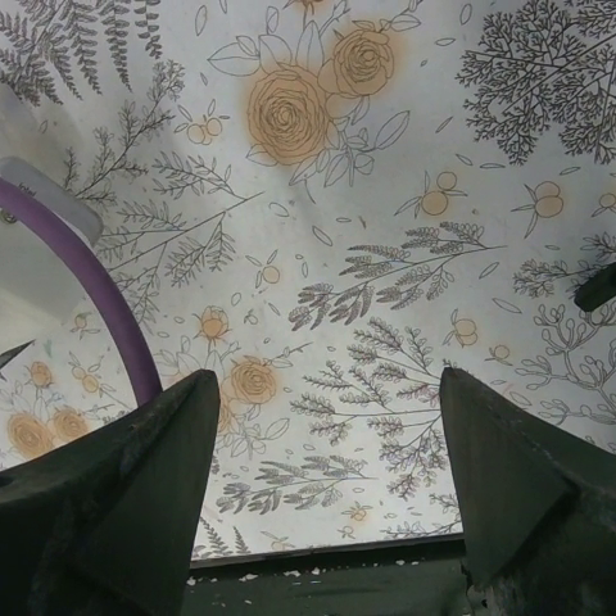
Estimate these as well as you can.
The scene depth at the floral cloth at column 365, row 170 is 25.1 centimeters.
The left-right offset of the floral cloth with respect to the end effector is 1.6 centimeters to the right.
